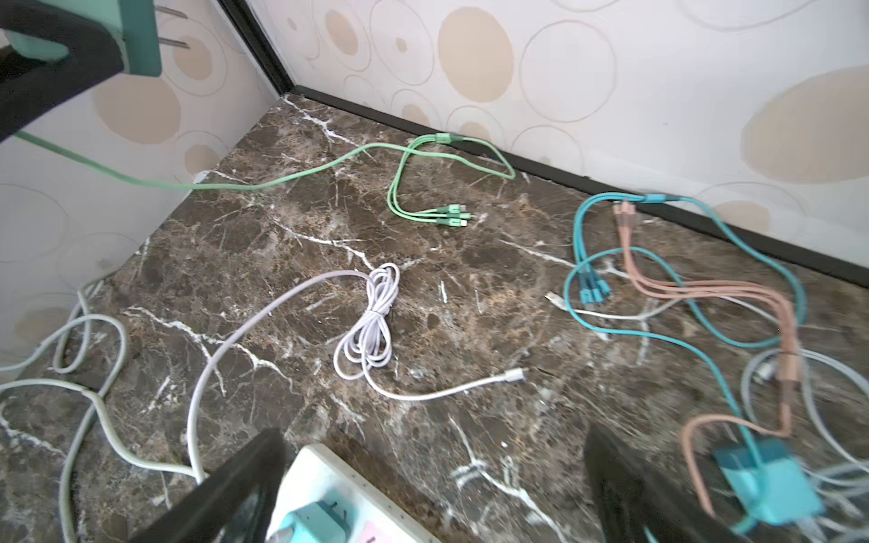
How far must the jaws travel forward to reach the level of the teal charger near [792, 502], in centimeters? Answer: approximately 5.9 centimeters
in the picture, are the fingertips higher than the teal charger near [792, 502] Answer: yes
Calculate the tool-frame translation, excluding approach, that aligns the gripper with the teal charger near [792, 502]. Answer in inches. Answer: 10.2 inches right / 5.9 inches down
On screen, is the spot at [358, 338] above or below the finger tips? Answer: above
